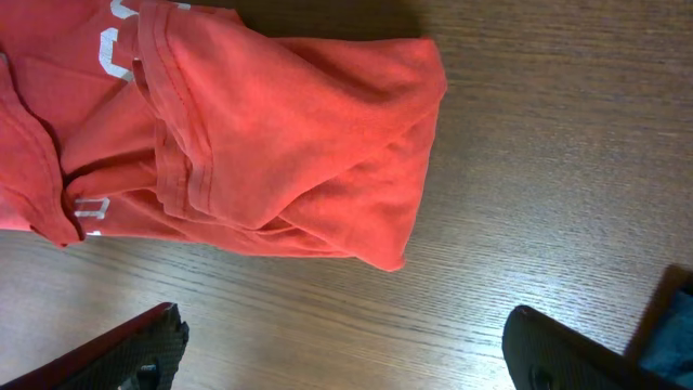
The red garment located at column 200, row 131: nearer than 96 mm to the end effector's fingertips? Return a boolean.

false

